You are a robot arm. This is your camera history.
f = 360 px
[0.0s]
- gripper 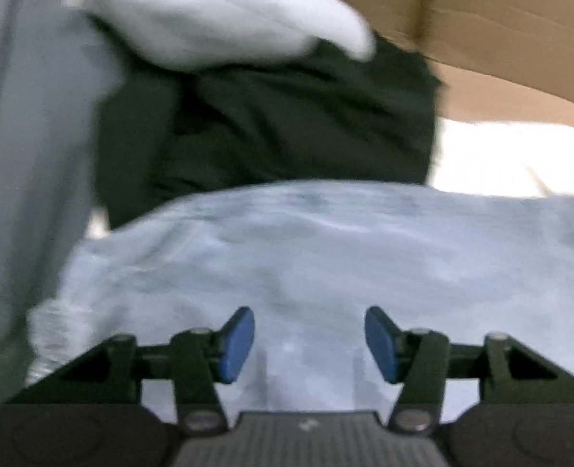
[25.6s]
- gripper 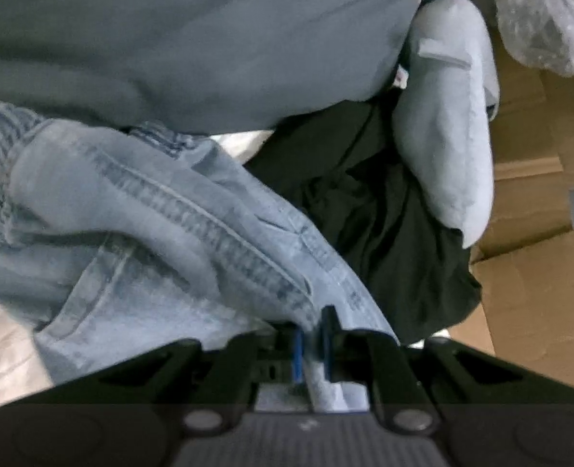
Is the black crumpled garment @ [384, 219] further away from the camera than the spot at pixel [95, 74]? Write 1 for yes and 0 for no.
1
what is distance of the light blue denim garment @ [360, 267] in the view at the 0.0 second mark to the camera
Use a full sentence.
Looking through the camera, the light blue denim garment @ [360, 267] in the view at the 0.0 second mark is about 24.4 centimetres away.
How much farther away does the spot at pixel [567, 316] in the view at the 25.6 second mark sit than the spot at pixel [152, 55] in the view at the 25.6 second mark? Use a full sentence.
Measured from the camera, the spot at pixel [567, 316] in the view at the 25.6 second mark sits behind the spot at pixel [152, 55] in the view at the 25.6 second mark by 23.9 centimetres.
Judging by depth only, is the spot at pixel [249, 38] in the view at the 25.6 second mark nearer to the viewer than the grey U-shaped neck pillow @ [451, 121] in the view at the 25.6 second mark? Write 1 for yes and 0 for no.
1
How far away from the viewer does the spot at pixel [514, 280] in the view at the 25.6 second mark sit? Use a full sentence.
The spot at pixel [514, 280] in the view at the 25.6 second mark has a depth from the camera of 53.0 centimetres.
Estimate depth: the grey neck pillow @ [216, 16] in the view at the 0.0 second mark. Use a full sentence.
The grey neck pillow @ [216, 16] in the view at the 0.0 second mark appears at a camera distance of 23.4 centimetres.
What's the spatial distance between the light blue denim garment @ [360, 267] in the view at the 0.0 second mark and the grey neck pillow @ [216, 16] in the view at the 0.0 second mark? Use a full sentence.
A string stretched from the light blue denim garment @ [360, 267] in the view at the 0.0 second mark to the grey neck pillow @ [216, 16] in the view at the 0.0 second mark would measure 21.6 centimetres.
